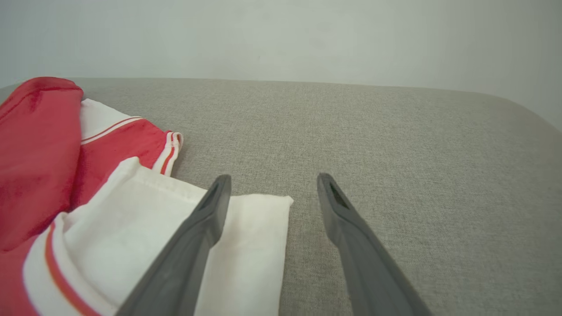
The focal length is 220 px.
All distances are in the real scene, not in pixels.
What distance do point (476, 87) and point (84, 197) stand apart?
67.2 centimetres

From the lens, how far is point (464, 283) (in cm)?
12.1

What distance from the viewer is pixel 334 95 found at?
0.980ft

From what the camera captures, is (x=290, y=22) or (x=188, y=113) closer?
(x=188, y=113)

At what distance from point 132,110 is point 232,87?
0.465 ft

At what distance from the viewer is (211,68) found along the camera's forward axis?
0.514 meters

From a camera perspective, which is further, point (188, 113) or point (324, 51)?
point (324, 51)

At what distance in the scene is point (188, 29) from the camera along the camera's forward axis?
0.465 meters

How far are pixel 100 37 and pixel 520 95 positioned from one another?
984mm

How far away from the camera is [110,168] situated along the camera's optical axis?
0.596 ft

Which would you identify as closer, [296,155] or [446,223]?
[446,223]

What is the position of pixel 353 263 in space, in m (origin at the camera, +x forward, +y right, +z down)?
(0.070, 0.023, 0.029)

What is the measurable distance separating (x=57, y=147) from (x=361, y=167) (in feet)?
0.886

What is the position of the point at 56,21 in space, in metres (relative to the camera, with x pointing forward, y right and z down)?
(0.487, -0.565, -0.384)

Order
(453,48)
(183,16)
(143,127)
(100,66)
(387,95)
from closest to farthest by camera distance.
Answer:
(143,127)
(387,95)
(453,48)
(183,16)
(100,66)

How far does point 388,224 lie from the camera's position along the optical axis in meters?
0.148

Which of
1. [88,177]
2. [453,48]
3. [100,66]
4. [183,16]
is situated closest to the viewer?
[88,177]

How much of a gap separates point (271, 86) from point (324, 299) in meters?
0.300

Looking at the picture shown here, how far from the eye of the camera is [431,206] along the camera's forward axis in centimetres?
15.8

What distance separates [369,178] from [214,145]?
147mm

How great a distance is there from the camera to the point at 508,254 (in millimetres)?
131

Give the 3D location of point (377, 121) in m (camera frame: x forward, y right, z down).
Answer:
(0.243, 0.109, -0.061)

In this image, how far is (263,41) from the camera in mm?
460
